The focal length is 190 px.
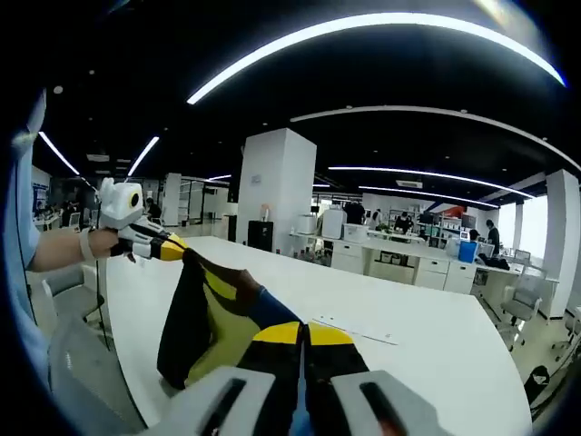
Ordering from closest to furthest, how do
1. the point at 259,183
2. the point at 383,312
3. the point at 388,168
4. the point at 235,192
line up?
the point at 383,312, the point at 259,183, the point at 235,192, the point at 388,168

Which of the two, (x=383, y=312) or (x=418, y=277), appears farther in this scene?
(x=418, y=277)

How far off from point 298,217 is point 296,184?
0.697 metres

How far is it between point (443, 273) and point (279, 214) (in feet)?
8.219

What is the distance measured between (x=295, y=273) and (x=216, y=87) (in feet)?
7.935

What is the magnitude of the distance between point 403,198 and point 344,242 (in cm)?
402.7

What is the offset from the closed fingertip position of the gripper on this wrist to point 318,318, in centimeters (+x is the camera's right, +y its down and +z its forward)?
(4.8, 23.0, 46.7)

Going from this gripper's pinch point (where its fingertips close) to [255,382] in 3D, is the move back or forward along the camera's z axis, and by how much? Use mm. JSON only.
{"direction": "back", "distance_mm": 77}

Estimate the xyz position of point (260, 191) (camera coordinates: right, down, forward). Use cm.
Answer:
(-68.6, -71.0, 315.8)

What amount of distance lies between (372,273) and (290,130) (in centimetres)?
314.0

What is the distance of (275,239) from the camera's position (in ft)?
9.914

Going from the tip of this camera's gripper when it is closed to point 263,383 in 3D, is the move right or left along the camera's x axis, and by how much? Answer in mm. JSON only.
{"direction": "left", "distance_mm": 24}

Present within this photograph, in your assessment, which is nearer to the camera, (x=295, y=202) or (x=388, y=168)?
(x=295, y=202)

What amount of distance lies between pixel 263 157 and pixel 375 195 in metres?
4.038

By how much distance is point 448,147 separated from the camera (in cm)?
267.3

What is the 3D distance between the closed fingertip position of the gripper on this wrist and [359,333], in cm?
48.2

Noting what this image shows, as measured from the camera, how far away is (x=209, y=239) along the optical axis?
1739 mm

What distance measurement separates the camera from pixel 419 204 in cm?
529.5

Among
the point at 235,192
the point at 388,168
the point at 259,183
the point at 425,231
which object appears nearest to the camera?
the point at 259,183

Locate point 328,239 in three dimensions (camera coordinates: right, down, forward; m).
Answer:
(0.381, 0.088, 2.619)

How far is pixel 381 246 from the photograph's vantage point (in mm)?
2438

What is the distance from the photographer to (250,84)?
1.853 metres

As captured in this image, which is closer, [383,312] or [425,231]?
[383,312]

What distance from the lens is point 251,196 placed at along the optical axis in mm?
3248

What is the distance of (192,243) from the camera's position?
4.747ft

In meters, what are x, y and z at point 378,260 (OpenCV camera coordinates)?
(1.968, 0.692, 4.556)

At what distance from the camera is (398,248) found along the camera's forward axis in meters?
2.422
